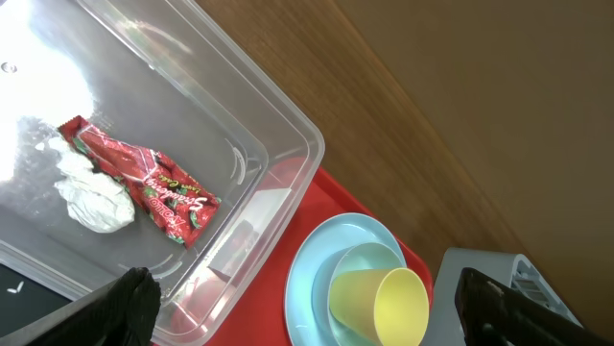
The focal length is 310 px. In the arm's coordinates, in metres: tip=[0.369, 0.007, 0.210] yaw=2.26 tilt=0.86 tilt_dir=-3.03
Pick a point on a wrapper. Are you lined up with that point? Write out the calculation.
Wrapper: at (144, 183)
Going straight down, the gripper lands at: (171, 258)
Error right in the image: about -0.030 m
Error up in the image: about 0.062 m
Image right, in the arm's axes = (cos(yaw), sin(yaw)) = (cos(2.26), sin(2.26)) = (-0.636, 0.772)
Image up, in the arm's axes = (-sin(yaw), cos(yaw)) = (-0.772, -0.636)
Move = error right * image right + error up * image up = -0.030 * (-0.636, 0.772) + 0.062 * (-0.772, -0.636) = (-0.029, -0.063) m
Goal = tip + move = (0.369, 0.007) + (-0.029, -0.063) = (0.340, -0.056) m
Length of the move = sqrt((-0.029)^2 + (-0.063)^2) = 0.069 m
Lined up (within 0.02 m)? 0.069 >= 0.02, so no
